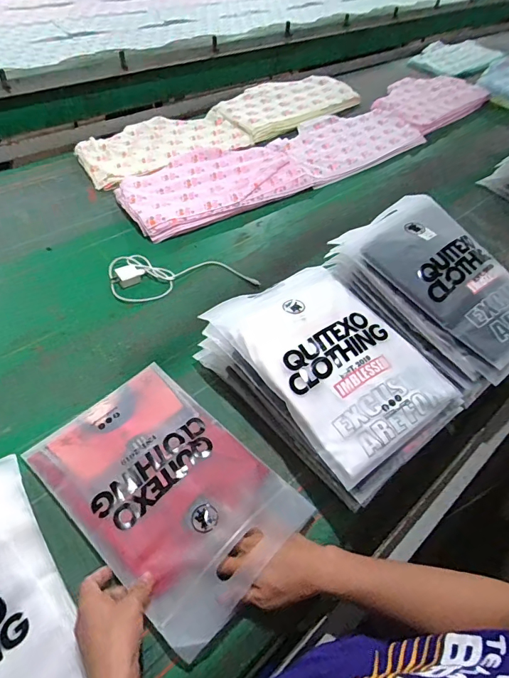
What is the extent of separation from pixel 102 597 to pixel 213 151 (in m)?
1.08

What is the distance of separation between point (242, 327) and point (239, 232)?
444 mm

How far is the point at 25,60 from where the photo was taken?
1.67 metres

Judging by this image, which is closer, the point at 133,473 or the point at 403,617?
the point at 403,617

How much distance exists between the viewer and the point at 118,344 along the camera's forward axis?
0.77m

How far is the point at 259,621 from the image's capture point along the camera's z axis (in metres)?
0.52

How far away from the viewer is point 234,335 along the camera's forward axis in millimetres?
630

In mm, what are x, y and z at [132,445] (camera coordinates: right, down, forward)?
(-182, 159, 614)

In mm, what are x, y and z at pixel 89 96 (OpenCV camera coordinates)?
(-686, -1012, 1710)

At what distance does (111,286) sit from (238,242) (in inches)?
12.53

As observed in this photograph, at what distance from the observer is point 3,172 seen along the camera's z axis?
1146 mm

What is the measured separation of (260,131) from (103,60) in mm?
941

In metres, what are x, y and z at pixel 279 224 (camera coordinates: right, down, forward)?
(0.061, -0.286, 1.029)

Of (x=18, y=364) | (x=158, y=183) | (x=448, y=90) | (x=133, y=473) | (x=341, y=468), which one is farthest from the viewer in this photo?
(x=448, y=90)

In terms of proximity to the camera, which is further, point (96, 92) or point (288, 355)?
point (96, 92)

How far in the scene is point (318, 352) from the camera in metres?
0.61

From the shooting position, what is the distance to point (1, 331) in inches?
29.96

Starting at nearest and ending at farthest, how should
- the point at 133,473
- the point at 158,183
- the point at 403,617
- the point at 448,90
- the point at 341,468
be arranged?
the point at 403,617, the point at 341,468, the point at 133,473, the point at 158,183, the point at 448,90

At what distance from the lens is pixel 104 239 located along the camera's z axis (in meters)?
0.93

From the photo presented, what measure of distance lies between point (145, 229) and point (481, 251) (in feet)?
2.28

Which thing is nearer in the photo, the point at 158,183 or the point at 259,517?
the point at 259,517

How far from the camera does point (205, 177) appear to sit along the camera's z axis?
3.546 feet

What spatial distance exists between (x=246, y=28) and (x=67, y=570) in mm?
2584
